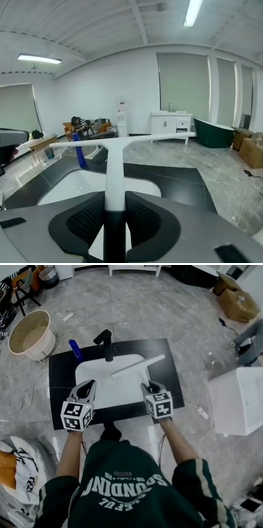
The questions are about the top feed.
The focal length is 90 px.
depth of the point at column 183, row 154 1.89 meters
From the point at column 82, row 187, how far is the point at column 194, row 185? 0.48 meters
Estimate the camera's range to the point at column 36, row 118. 2.42 meters
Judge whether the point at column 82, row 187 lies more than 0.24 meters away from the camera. yep
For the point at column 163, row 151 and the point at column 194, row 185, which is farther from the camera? the point at column 163, row 151
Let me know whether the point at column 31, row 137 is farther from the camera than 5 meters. nope
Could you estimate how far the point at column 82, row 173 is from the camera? 0.40 meters
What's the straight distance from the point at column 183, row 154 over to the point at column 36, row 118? 4.61 meters
